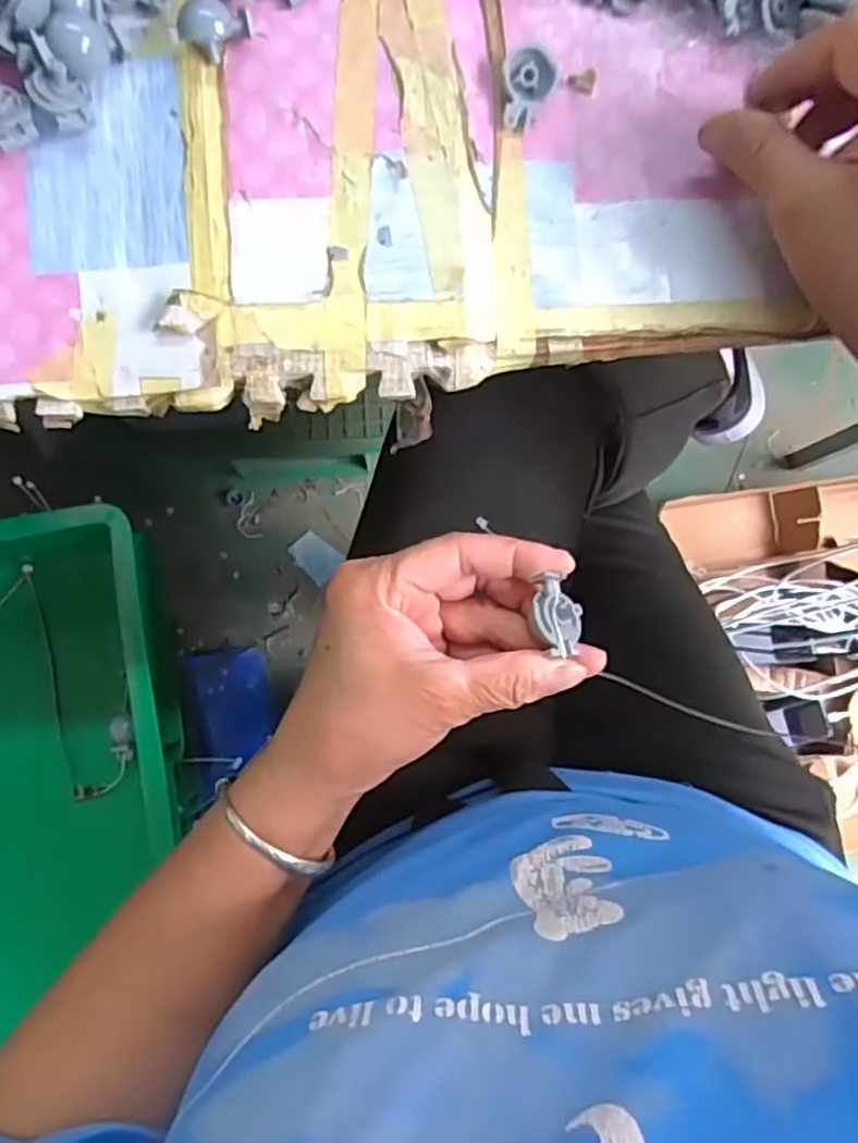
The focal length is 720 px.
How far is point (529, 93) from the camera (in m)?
0.319
